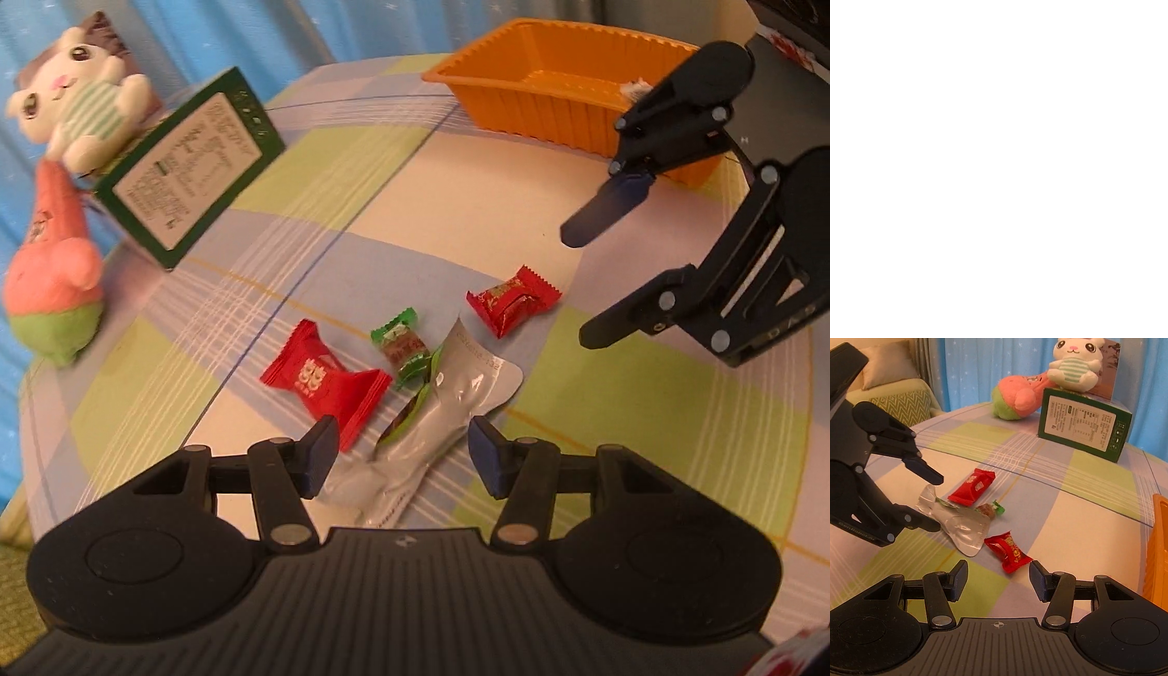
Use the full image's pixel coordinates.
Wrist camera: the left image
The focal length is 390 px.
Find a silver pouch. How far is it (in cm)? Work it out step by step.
Location: (457, 396)
Edges: (357, 511), (489, 351)
Apparent size = sqrt((489 - 357)**2 + (511 - 351)**2) = 207 px
Physical size ~ 10.2 cm
Depth = focal length * physical size / apparent size = 390 * 10.2 / 207 = 19.2 cm
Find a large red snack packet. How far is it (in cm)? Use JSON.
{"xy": [327, 383], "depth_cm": 19.7}
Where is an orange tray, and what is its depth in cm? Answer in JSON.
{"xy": [546, 89], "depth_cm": 22.9}
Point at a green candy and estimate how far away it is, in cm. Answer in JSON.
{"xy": [403, 349], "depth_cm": 20.9}
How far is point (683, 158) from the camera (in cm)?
13.0
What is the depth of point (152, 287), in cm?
34.8
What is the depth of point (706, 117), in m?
0.108
